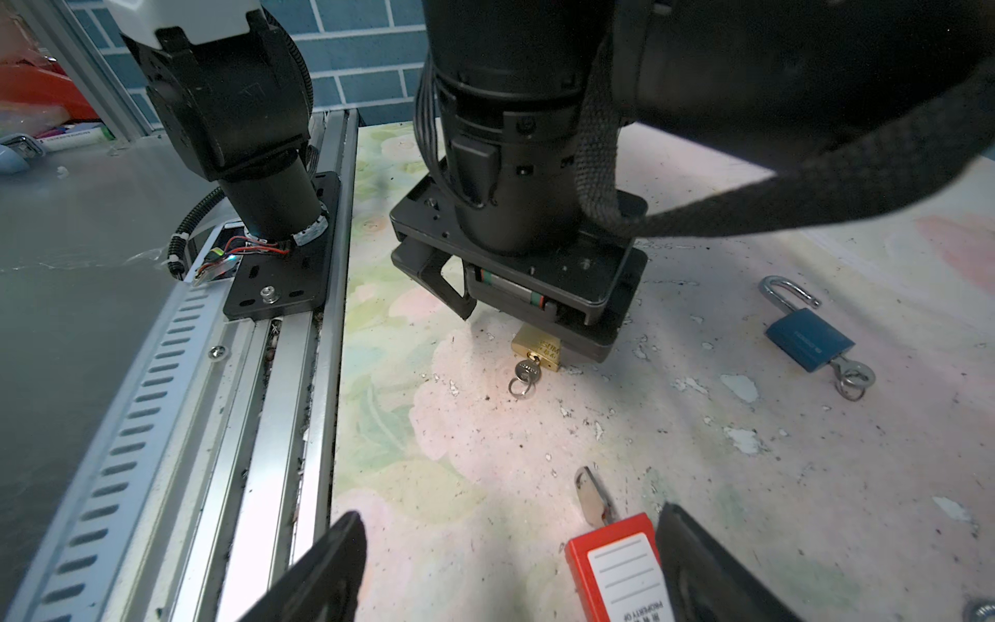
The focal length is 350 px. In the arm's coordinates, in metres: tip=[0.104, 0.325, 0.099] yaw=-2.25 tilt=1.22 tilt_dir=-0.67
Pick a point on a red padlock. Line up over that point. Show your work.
Red padlock: at (619, 571)
Going straight down, the gripper lands at: (507, 588)
Error right in the image ≈ 0.047 m
Error up in the image ≈ 0.002 m
Image right, in the arm's axes = (cos(yaw), sin(yaw)) = (cos(-2.25), sin(-2.25)) = (-0.628, -0.778)
Image up, in the arm's axes = (-sin(yaw), cos(yaw)) = (0.778, -0.628)
Move = error right × image right + error up × image up = 0.047 × (-0.628, -0.778) + 0.002 × (0.778, -0.628) = (-0.028, -0.038) m
New position = tip + move = (0.104, 0.325) + (-0.028, -0.038) = (0.076, 0.287) m
Distance to move = √((-0.028)² + (-0.038)²) = 0.047 m
Lined up to begin with (within 0.02 m)? 0.047 ≥ 0.02, so no
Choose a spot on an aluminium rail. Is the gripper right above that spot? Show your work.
Aluminium rail: at (280, 376)
Going straight down, the gripper lands at: (507, 588)
Error right in the image ≈ -0.151 m
Error up in the image ≈ 0.111 m
Image right, in the arm's axes = (cos(yaw), sin(yaw)) = (cos(-2.25), sin(-2.25)) = (-0.628, -0.778)
Image up, in the arm's axes = (-sin(yaw), cos(yaw)) = (0.778, -0.628)
Move = error right × image right + error up × image up = -0.151 × (-0.628, -0.778) + 0.111 × (0.778, -0.628) = (0.181, 0.048) m
New position = tip + move = (0.104, 0.325) + (0.181, 0.048) = (0.285, 0.373) m
Distance to move = √(0.181² + 0.048²) = 0.187 m
Lined up (within 0.02 m)? 0.187 ≥ 0.02, so no
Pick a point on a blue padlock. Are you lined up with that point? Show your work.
Blue padlock: at (808, 338)
Going straight down, the gripper lands at: (507, 588)
Error right in the image ≈ 0.197 m
Error up in the image ≈ 0.121 m
Image right, in the arm's axes = (cos(yaw), sin(yaw)) = (cos(-2.25), sin(-2.25)) = (-0.628, -0.778)
Image up, in the arm's axes = (-sin(yaw), cos(yaw)) = (0.778, -0.628)
Move = error right × image right + error up × image up = 0.197 × (-0.628, -0.778) + 0.121 × (0.778, -0.628) = (-0.030, -0.229) m
New position = tip + move = (0.104, 0.325) + (-0.030, -0.229) = (0.074, 0.096) m
Distance to move = √((-0.030)² + (-0.229)²) = 0.231 m
Lined up (within 0.02 m)? 0.231 ≥ 0.02, so no
